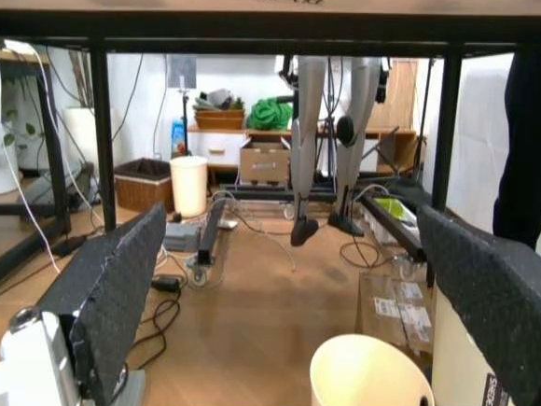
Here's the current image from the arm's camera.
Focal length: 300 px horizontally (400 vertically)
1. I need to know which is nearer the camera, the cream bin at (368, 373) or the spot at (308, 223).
The cream bin at (368, 373) is closer.
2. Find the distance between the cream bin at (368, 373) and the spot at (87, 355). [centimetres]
That's roughly 72 centimetres.
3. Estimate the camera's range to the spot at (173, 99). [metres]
It's about 2.63 metres away.
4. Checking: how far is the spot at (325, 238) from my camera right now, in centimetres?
It's about 184 centimetres away.
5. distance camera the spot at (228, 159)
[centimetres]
242 centimetres, roughly.
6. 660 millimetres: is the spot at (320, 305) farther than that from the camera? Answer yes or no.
yes
